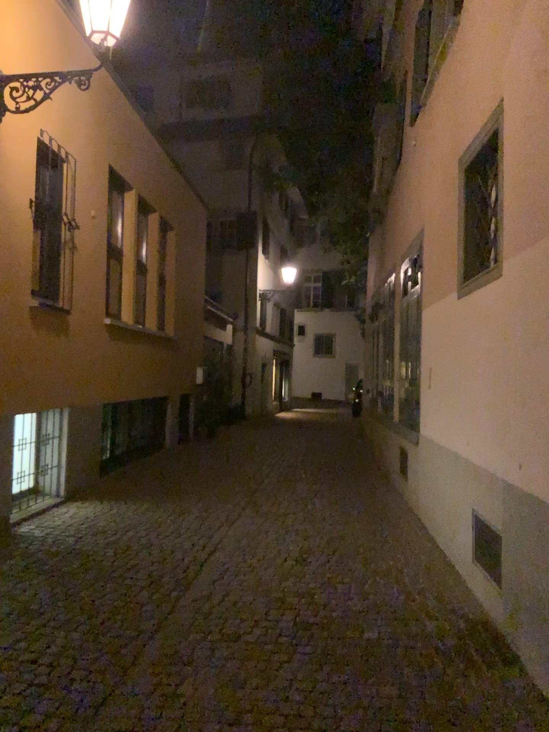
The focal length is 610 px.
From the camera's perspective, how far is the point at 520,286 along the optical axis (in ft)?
10.9

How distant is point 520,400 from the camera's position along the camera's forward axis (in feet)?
10.7

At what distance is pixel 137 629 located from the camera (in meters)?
3.56

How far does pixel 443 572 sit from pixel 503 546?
3.79 ft

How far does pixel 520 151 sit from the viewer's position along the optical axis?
11.2 ft

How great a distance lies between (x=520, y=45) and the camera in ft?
11.1

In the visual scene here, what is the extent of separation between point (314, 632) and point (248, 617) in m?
0.44

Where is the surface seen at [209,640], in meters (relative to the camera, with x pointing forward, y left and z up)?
(3.43, 0.36, -1.58)

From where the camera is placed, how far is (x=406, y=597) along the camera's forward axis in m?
4.07

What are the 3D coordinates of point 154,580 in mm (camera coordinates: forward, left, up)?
(4336, 843, -1575)

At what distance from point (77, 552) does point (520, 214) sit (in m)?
3.98

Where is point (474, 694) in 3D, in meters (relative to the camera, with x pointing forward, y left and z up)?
(2.86, -0.94, -1.57)

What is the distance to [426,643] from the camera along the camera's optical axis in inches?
134

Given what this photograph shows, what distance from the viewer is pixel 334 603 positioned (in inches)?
156

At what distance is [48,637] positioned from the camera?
133 inches
